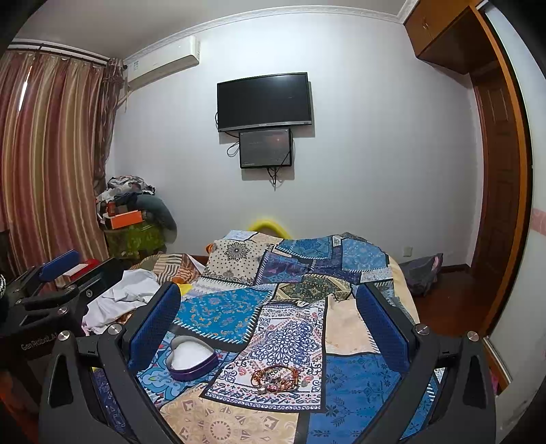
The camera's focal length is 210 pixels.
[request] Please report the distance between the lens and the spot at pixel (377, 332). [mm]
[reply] around 88 mm
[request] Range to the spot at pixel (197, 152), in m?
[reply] around 1.685 m
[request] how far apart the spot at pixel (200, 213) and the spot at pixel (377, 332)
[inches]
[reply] around 72.9 in
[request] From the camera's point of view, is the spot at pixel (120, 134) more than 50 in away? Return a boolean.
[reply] true
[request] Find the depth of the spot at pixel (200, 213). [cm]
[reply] around 181.9 cm
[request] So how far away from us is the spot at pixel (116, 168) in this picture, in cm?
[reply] around 188.1 cm
